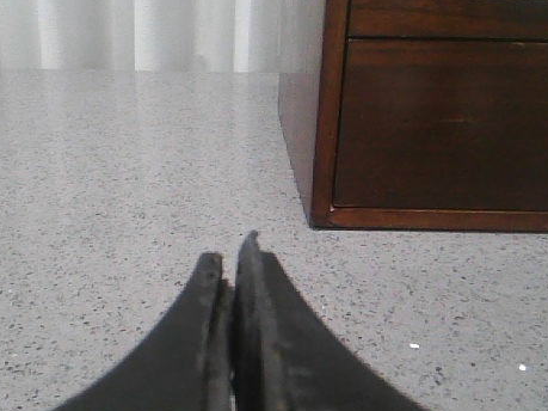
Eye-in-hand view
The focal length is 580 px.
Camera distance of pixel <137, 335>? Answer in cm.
Approximately 26.0 centimetres
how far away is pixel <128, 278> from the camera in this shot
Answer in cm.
Approximately 30.0 centimetres
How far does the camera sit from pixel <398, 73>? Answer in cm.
Approximately 31.8 centimetres
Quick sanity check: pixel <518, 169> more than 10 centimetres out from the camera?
Yes
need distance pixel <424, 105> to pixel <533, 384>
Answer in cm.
Approximately 15.0 centimetres
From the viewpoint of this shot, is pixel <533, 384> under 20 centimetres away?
No
